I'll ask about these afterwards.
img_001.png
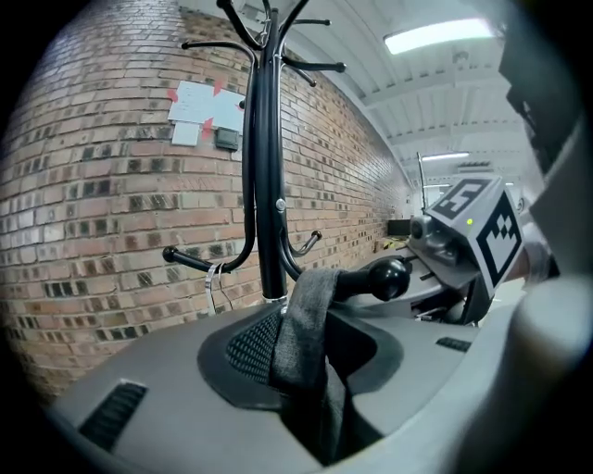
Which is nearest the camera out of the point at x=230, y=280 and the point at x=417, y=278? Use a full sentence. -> Weighing the point at x=230, y=280 against the point at x=417, y=278 for camera distance, the nearer is the point at x=417, y=278.
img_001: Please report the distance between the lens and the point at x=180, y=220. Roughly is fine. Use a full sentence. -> Seen from the camera, the point at x=180, y=220 lies at a depth of 37 cm.
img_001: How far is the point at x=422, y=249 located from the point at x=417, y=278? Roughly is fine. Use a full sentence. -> Taking depth into account, the point at x=422, y=249 and the point at x=417, y=278 are 4 cm apart.
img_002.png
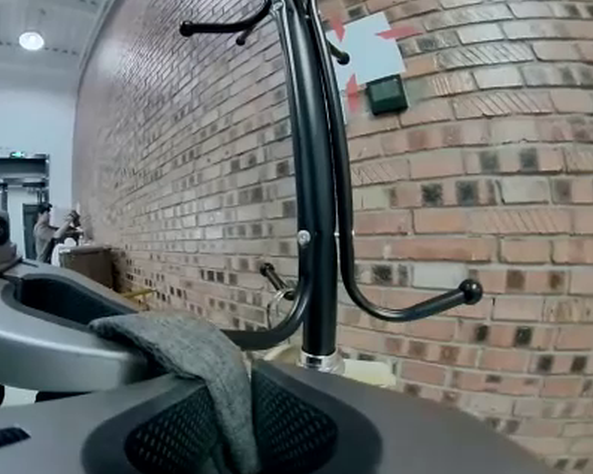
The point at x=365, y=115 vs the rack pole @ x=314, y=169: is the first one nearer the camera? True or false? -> False.
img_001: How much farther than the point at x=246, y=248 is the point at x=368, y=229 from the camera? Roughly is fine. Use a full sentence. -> The front-to-back separation from the point at x=246, y=248 back to the point at x=368, y=229 is 123 cm.
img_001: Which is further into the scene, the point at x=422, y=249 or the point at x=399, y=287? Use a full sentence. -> Measured from the camera, the farther of the point at x=422, y=249 and the point at x=399, y=287 is the point at x=422, y=249.
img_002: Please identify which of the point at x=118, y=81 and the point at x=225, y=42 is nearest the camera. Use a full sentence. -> Of the point at x=118, y=81 and the point at x=225, y=42, the camera is closer to the point at x=225, y=42.
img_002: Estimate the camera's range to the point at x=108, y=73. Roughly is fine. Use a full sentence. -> The point at x=108, y=73 sits 167 cm from the camera.
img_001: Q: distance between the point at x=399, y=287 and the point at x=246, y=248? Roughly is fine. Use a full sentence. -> The Euclidean distance from the point at x=399, y=287 to the point at x=246, y=248 measures 15 cm.
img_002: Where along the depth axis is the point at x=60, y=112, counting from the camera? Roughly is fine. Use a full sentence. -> The distance from the camera to the point at x=60, y=112 is 280 cm.
